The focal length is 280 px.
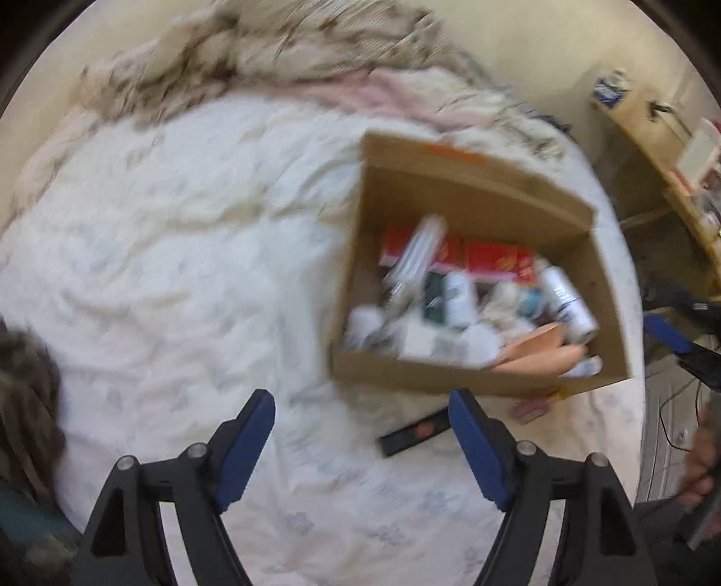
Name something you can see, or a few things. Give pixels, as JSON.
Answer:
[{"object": "wooden shelf", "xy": [654, 149]}]

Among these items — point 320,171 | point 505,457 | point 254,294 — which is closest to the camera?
point 505,457

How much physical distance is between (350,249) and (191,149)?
44.1cm

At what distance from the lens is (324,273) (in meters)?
0.271

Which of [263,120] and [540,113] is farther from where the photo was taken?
[540,113]

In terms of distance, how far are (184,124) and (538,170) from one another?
2.503ft

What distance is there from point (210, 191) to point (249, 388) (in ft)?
0.906

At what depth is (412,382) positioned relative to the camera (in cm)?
20.5

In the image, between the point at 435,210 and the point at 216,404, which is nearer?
the point at 216,404

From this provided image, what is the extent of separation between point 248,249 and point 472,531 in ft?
1.200

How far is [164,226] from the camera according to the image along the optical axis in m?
0.287

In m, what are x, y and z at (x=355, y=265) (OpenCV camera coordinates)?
(-0.007, -0.054, 0.292)

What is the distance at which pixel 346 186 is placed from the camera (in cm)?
32.8

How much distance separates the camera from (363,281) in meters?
0.285

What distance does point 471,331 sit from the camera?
0.222 meters

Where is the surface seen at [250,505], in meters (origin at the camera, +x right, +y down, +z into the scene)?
(-0.091, 0.154, 0.175)

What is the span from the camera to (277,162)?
1.143 ft

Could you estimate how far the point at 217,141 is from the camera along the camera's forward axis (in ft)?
1.219
